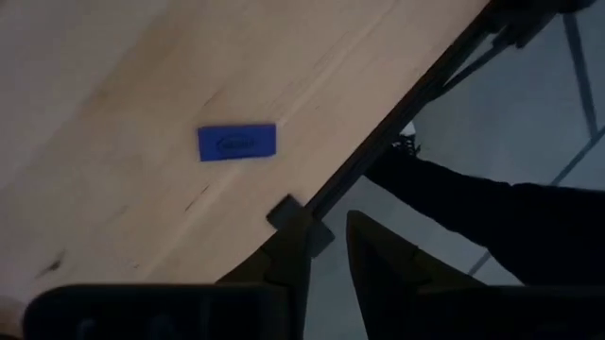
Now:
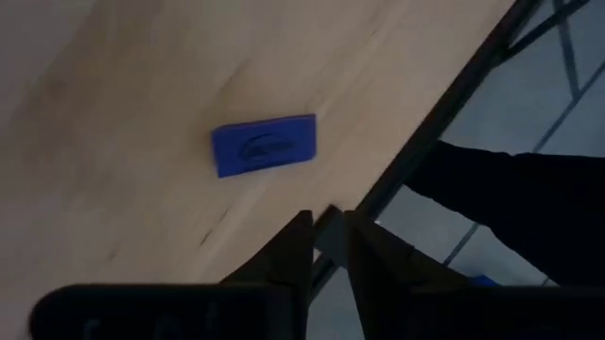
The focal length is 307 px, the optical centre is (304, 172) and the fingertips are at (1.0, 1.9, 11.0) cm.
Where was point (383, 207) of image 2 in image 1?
[334, 203]
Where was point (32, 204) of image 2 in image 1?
[76, 169]
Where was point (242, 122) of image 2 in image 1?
[220, 125]
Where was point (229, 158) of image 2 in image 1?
[209, 148]
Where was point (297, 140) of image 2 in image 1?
[261, 141]
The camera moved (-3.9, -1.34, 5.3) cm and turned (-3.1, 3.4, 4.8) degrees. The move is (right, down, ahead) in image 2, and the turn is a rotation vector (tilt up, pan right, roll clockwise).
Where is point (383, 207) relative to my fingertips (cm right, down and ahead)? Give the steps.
Same point in image 1: (334, 203)
Lens distortion: small
With the camera's turn undone = (334, 203) rotated by (3.1, -3.4, -4.8) degrees = (317, 184)
Disparity in x = 317 - 383 = -66 px
Pixels from centre = 317 - 304 = 13 px
Depth = (focal length * move right - pixels from centre * move ahead) / disparity = (307 * (-3.9) - 13 * 5.3) / (-66) = (-1197.3 - 68.9) / (-66) = -1266.2 / (-66) = 19.2 cm
Right of the camera = (x - centre x) * depth / focal length = (383 - 304) * 19.2 / 307 = 4.9 cm
Down from the camera = (y - centre y) * depth / focal length = (207 - 172) * 19.2 / 307 = 2.2 cm
From the fingertips = (right, down, depth) - fingertips = (4.9, 2.2, 19.2) - (1.0, 1.9, 11.0) = (3.9, 0.3, 8.2) cm
Would closing now pinch that exact spot? no
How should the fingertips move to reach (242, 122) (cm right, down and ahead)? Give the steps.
Same point in image 1: (220, 125)
Lens distortion: small
With the camera's turn undone = (220, 125) rotated by (3.1, -3.4, -4.8) degrees = (195, 115)
Disparity in x = 195 - 242 = -47 px
Pixels from centre = 195 - 304 = -109 px
Depth = (focal length * move right - pixels from centre * move ahead) / disparity = (307 * (-3.9) - (-109) * 5.3) / (-47) = (-1197.3 - (-577.7)) / (-47) = -619.6 / (-47) = 13.2 cm
Right of the camera = (x - centre x) * depth / focal length = (242 - 304) * 13.2 / 307 = -2.7 cm
Down from the camera = (y - centre y) * depth / focal length = (122 - 172) * 13.2 / 307 = -2.1 cm
From the fingertips = (right, down, depth) - fingertips = (-2.7, -2.1, 13.2) - (1.0, 1.9, 11.0) = (-3.7, -4.0, 2.2) cm
Would closing now pinch that exact spot? no
